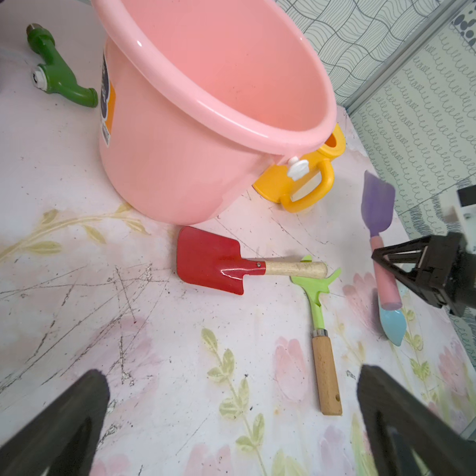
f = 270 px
how should u move the fingers to reach the bucket at (218, 103) (side, height, depth)
Travel 0.3 inches left, 3.2 inches up and 4.3 inches forward.
For alignment with the purple scoop at (377, 223), would you move the gripper left or right?
Right, I think.
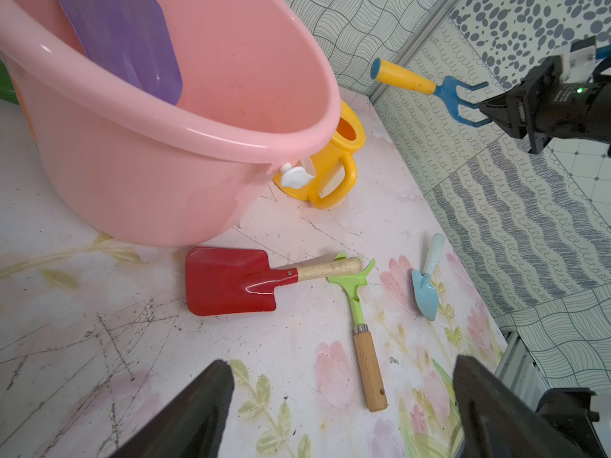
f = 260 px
how should u move the fingers to reach the pink bucket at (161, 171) (side, height, depth)
Travel 4.1 inches left, 1.9 inches up and 3.3 inches forward.
For alignment with the purple scoop, would you move the gripper left or right?
Left, I think.
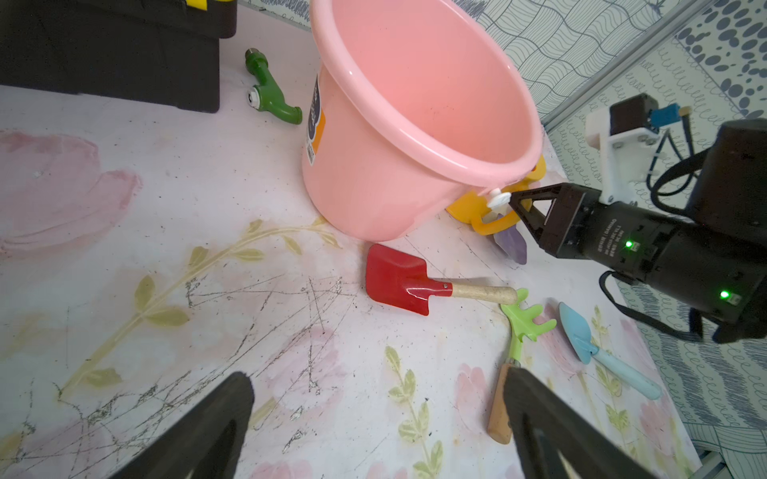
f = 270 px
how should u move the fingers to reach the bucket at (472, 137) (side, height, depth)
Travel 4.2 inches right, 1.6 inches up and 10.1 inches forward.
